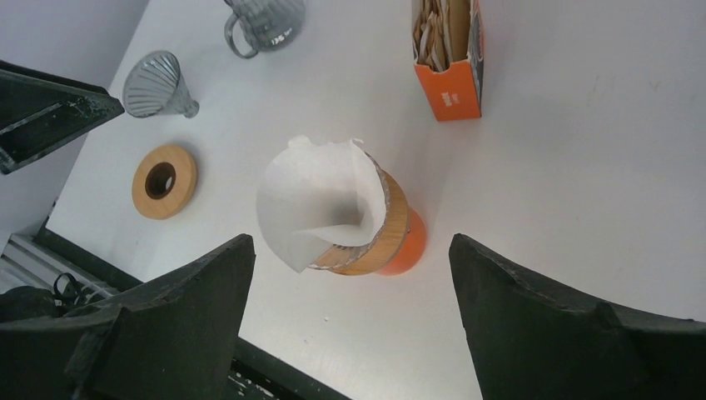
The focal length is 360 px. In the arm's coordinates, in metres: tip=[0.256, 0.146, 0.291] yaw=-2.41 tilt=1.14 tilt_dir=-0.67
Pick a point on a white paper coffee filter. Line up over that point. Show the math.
White paper coffee filter: pixel (322, 210)
Spot straight below the gripper: (437, 265)
Offset right in the picture ≈ -0.064 m
Offset up in the picture ≈ 0.036 m
Picture right, in the arm's axes = (cos(yaw), sin(yaw)) = (cos(-2.41), sin(-2.41)) = (-0.744, -0.668)
Picture up, in the arm's axes = (-sin(yaw), cos(yaw)) = (0.668, -0.744)
Move = offset right × picture right + offset up × picture up = -0.064 × (-0.744, -0.668) + 0.036 × (0.668, -0.744) = (0.072, 0.016) m
New position = tip + move = (0.256, 0.146) + (0.072, 0.016) = (0.328, 0.162) m
Length of the move = √(0.072² + 0.016²) = 0.074 m
Lined up already (within 0.02 m)? 0.074 ≥ 0.02, so no
